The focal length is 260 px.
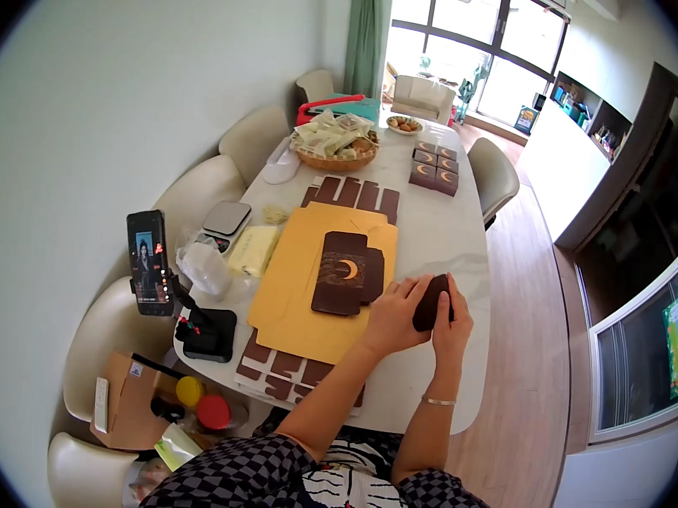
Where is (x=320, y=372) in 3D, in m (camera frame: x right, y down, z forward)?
(-0.037, 0.232, 0.477)

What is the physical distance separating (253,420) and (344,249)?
59.7cm

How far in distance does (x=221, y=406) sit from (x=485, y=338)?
67.7 cm

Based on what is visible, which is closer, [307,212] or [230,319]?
[230,319]

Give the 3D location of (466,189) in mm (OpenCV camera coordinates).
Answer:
(470, -239, 860)

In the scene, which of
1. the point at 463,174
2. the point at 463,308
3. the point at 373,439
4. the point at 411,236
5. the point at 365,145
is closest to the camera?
the point at 463,308

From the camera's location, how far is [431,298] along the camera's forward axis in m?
0.399

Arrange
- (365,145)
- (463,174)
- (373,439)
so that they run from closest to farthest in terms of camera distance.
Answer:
(373,439), (365,145), (463,174)

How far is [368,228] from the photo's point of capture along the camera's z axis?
0.678 metres

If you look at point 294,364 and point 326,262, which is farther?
point 326,262

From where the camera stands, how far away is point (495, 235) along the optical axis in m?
1.694

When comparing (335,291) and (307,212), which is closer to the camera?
(335,291)

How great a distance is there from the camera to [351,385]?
0.362 meters

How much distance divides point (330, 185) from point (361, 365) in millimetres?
580

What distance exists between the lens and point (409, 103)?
1.585 meters

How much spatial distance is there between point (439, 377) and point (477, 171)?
2.894 feet

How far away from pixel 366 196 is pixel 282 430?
0.657m

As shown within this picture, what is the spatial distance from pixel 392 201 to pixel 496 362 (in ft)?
3.717

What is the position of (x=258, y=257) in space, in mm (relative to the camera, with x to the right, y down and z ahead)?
(-200, 9, 628)

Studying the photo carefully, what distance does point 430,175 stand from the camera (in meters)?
0.821

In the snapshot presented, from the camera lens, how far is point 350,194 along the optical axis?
0.777 meters

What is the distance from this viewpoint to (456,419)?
1.397 feet

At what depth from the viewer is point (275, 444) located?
268 millimetres
